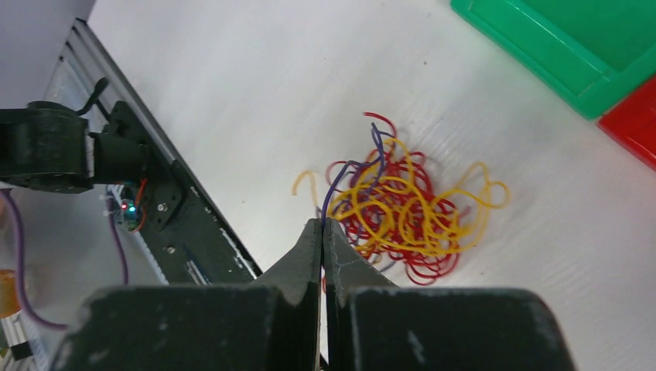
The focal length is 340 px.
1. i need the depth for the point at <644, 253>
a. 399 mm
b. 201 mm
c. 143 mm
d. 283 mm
b.
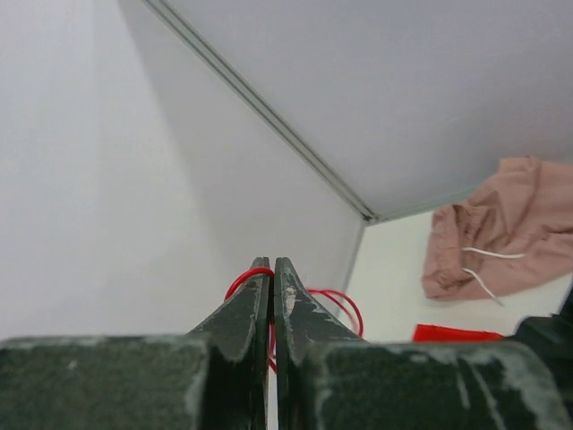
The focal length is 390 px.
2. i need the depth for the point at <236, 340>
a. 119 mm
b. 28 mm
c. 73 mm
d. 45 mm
c.
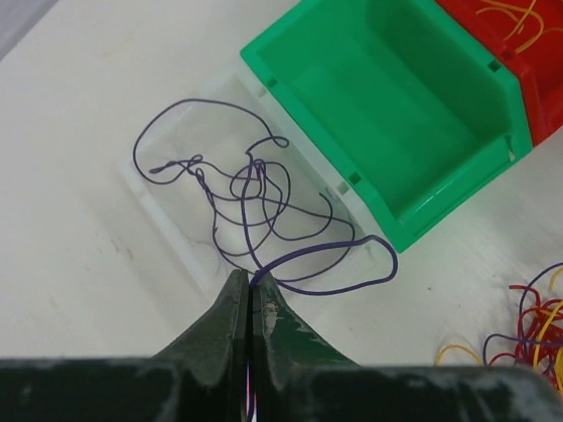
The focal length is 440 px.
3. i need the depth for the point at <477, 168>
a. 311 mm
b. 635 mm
a.
